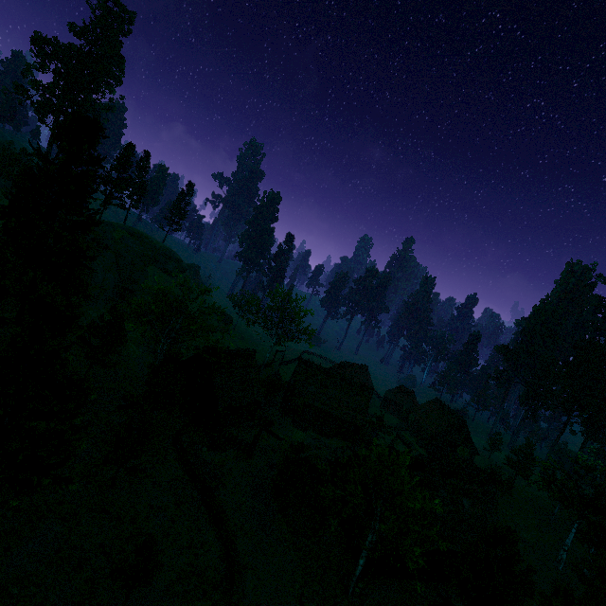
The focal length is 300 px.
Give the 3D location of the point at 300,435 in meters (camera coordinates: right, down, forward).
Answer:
(-0.32, 17.60, 40.38)

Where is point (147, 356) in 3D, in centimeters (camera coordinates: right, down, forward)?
(-2263, 777, 4403)

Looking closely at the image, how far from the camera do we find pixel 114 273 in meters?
52.4

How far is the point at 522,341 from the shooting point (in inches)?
3061

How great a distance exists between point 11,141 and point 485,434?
429 ft

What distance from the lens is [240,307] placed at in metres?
72.9

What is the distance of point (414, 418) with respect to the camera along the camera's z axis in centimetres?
6381

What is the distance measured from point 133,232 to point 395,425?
220 ft

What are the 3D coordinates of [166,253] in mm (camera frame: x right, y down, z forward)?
(-30480, -11074, 67500)

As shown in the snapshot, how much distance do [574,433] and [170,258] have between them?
310 ft

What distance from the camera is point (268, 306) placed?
56719mm

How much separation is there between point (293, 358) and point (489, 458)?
47.3 metres

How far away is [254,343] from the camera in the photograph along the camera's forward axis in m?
73.9

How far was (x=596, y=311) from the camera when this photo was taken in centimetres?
7694

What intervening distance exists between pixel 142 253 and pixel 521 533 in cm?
7614

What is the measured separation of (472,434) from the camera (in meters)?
76.5

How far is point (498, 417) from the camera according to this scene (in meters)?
75.9

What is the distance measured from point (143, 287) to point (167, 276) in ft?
133
